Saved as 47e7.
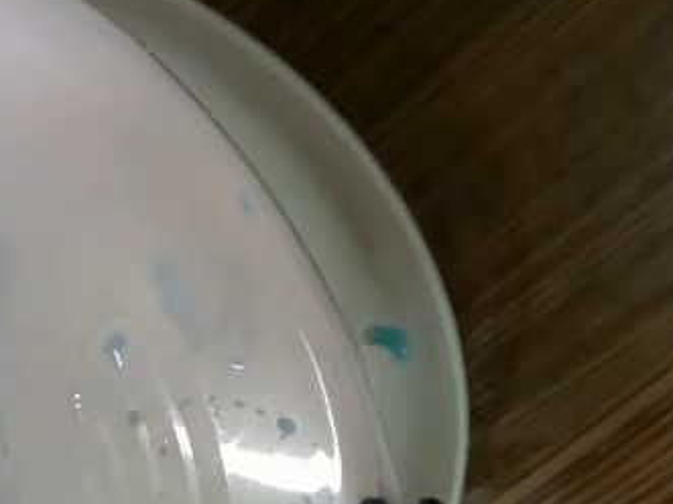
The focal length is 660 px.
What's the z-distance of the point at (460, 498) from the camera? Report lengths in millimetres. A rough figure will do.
163 millimeters.
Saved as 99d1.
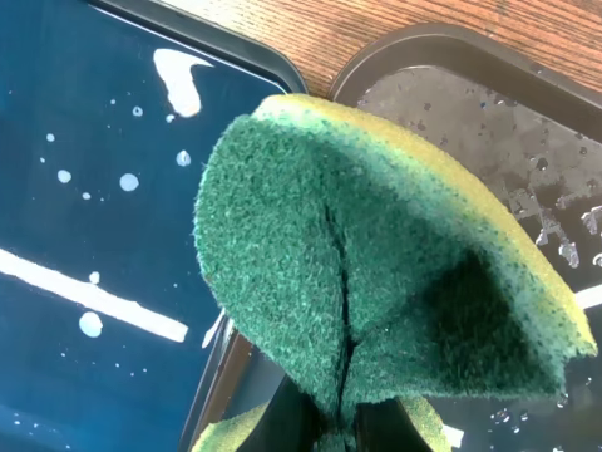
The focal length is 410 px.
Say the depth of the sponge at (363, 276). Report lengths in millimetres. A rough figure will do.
69 millimeters.
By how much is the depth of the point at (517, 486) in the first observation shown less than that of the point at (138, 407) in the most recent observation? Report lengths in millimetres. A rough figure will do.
72 millimeters.
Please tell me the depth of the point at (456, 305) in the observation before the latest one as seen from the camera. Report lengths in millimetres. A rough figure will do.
150 millimeters.
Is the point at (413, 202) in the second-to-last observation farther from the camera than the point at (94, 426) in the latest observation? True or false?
False.
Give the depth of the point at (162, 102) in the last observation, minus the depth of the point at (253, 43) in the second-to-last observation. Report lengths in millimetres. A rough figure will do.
53 millimeters.
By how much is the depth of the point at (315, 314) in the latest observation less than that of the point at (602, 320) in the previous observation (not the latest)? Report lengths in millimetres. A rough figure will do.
76 millimeters.
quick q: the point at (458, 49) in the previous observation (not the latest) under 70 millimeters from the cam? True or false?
False.
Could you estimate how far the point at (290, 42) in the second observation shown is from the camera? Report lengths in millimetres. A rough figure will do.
183 millimeters.
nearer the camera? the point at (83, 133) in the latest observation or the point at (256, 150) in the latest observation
The point at (256, 150) in the latest observation.
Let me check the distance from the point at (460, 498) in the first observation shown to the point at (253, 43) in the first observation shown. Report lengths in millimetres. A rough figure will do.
118 millimeters.
